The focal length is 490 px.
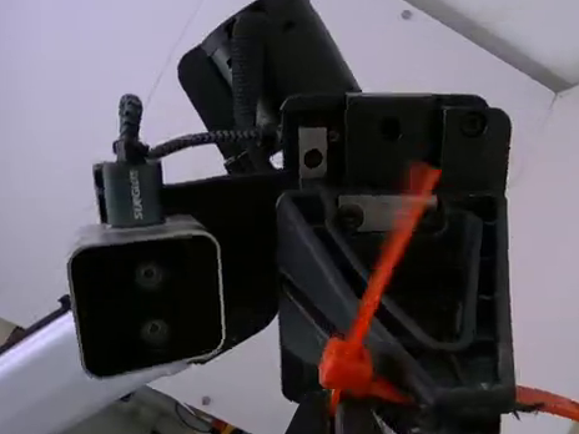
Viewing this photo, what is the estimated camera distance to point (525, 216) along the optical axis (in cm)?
72.9

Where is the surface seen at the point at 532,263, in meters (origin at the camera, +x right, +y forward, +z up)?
(0.337, 0.649, -0.065)

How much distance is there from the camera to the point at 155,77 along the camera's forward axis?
31.96 inches

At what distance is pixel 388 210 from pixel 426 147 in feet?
0.083

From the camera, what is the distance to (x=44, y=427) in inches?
10.79

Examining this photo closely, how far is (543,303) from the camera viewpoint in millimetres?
579

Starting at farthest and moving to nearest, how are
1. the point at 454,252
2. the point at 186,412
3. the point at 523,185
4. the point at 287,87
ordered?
the point at 186,412 → the point at 523,185 → the point at 287,87 → the point at 454,252

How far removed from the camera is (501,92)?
828 mm

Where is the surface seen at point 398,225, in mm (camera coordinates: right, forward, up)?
(30, 132, -2)

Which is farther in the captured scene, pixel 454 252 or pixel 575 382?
pixel 575 382

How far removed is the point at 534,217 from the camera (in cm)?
70.2

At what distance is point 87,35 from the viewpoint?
2.649 ft

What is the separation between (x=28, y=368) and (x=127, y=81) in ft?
2.065

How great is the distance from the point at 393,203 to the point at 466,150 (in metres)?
0.027

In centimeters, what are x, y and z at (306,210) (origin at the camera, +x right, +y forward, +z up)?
(0.5, 13.3, 0.2)

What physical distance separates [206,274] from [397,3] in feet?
2.621

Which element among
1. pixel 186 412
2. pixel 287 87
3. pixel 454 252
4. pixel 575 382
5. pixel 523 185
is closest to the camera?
pixel 454 252

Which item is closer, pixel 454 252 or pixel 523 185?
pixel 454 252

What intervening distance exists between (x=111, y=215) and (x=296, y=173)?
0.056m

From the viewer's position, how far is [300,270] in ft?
0.418

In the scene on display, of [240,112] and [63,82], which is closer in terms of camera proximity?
[240,112]

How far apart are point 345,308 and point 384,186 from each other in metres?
0.057

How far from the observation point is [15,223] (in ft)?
2.663
